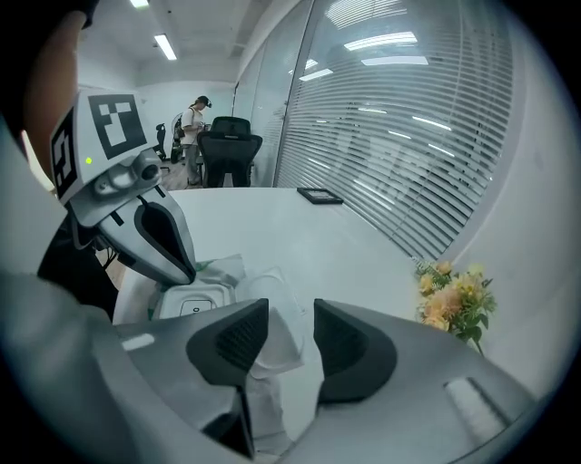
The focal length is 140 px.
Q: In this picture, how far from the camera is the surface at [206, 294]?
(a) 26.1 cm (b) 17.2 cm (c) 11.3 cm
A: (c)
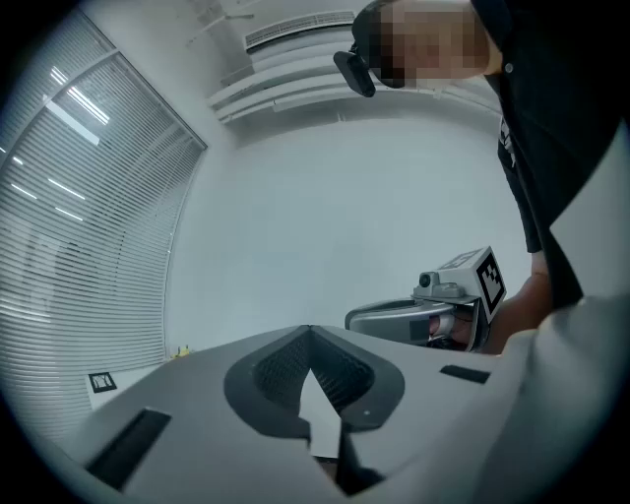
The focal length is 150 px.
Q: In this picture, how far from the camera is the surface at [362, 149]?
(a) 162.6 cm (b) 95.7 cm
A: (b)
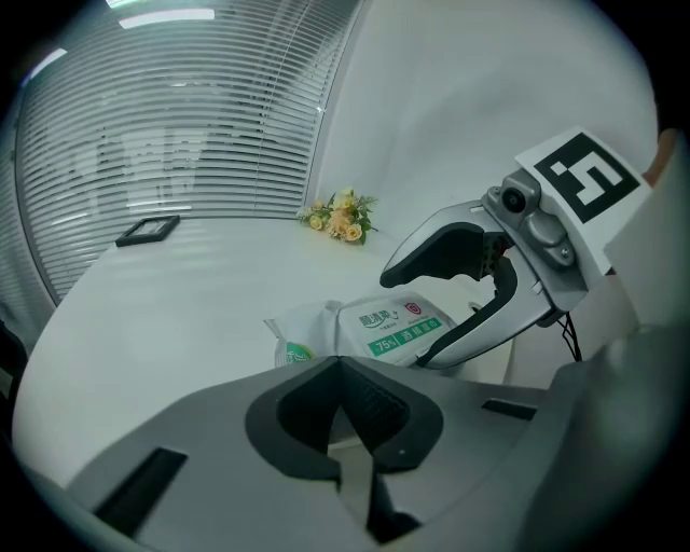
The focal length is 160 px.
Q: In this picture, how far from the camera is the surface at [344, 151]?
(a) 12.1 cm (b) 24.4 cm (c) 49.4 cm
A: (c)
